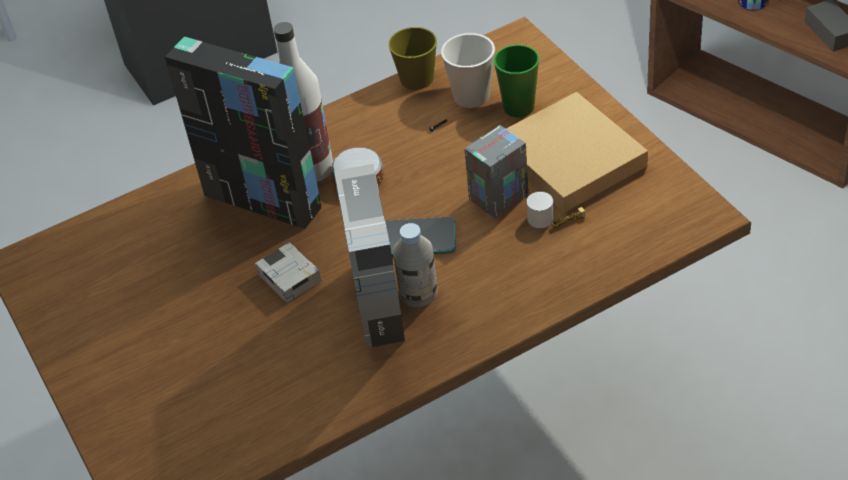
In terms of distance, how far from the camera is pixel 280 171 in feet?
7.223

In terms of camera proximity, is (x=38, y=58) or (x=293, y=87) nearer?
(x=293, y=87)

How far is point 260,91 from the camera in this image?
208.3 cm

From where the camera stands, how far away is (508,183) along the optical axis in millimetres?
2237

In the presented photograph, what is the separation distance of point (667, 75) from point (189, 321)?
169.8 centimetres

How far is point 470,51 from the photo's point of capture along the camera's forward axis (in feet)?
8.035

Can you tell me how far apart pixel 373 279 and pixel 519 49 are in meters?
0.603

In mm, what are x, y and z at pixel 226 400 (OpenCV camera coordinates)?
(-291, 237, 2054)

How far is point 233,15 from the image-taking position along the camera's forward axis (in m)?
3.540

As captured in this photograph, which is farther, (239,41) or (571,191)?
(239,41)

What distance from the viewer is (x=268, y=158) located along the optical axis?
2.193 meters

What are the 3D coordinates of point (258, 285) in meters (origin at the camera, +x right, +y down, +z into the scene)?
(-0.262, 0.072, 2.206)

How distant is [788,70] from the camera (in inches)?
136.49

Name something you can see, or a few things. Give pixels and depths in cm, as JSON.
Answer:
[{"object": "box", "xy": [288, 272], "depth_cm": 218.2}]

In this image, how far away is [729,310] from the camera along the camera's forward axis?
2959mm

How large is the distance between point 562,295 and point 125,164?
164.1 cm

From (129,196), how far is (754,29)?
1.475 meters

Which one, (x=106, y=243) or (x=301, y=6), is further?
(x=301, y=6)
